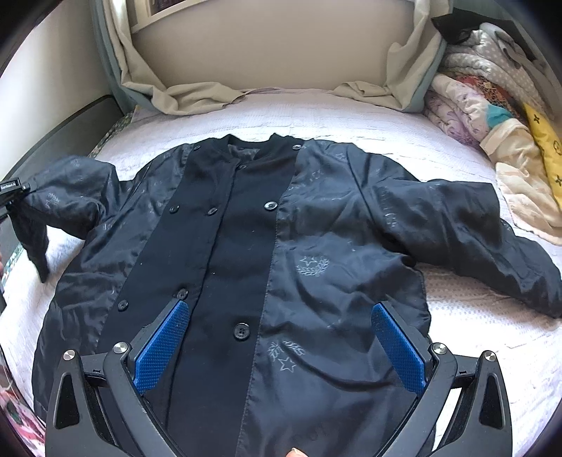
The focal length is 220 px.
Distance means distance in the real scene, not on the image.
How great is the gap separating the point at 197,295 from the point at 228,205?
0.134m

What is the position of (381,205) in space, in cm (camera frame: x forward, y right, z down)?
(21.6, 11.4, -3.7)

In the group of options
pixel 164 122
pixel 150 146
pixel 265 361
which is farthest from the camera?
pixel 164 122

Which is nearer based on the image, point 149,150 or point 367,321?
point 367,321

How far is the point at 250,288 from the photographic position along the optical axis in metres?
0.203

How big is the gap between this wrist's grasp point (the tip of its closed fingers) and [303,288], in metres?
0.064

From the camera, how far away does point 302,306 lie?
6.99 inches

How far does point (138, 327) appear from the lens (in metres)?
0.172

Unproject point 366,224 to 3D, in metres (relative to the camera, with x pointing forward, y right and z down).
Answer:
(0.217, 0.095, -0.016)

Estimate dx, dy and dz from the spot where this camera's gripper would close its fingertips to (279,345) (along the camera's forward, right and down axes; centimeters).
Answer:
(3.0, 0.0, 4.9)

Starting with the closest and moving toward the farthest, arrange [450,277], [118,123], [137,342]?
[137,342]
[450,277]
[118,123]

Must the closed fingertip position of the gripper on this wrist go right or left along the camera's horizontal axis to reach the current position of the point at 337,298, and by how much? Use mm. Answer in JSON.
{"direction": "right", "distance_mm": 50}

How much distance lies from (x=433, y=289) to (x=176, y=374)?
0.877ft

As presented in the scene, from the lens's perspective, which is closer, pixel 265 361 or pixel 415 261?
pixel 265 361

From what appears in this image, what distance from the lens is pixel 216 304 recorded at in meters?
0.192

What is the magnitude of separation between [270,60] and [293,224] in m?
0.798

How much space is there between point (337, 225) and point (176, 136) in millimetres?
556

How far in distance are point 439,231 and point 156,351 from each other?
24.3 cm

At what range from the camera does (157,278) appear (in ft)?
0.710

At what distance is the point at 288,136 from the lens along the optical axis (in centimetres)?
38.2

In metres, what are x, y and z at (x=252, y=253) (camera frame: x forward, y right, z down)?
(0.231, -0.027, 0.015)

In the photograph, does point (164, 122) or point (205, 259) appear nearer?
point (205, 259)

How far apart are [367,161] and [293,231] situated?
6.43 inches

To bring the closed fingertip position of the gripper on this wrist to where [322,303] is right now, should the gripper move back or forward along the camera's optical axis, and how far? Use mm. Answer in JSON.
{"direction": "forward", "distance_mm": 45}

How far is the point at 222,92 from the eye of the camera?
2.141ft

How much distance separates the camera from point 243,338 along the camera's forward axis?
16.7 centimetres

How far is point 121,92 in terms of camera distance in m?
0.676
